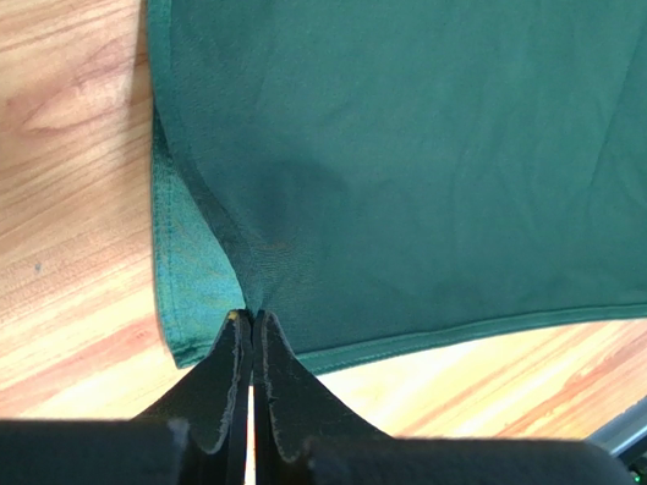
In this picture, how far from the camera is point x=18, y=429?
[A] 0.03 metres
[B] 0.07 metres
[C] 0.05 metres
A
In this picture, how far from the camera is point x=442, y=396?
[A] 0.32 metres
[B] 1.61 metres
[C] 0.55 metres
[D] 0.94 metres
A
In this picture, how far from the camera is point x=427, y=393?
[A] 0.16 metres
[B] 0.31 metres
B
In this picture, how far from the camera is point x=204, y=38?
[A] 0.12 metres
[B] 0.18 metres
B
